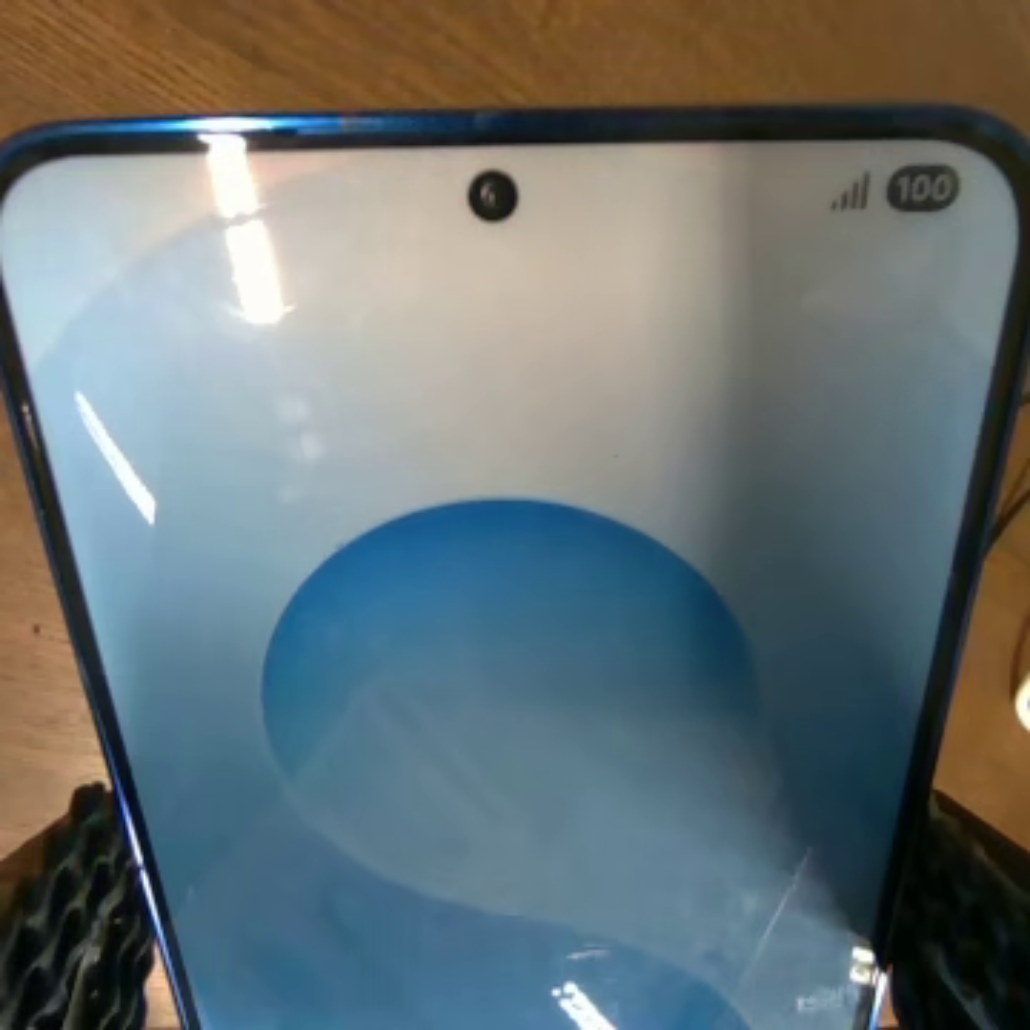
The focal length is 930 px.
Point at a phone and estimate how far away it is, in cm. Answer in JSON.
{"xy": [510, 399], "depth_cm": 7.1}
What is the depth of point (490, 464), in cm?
7.3
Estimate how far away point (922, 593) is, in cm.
7.7
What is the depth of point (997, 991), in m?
0.07
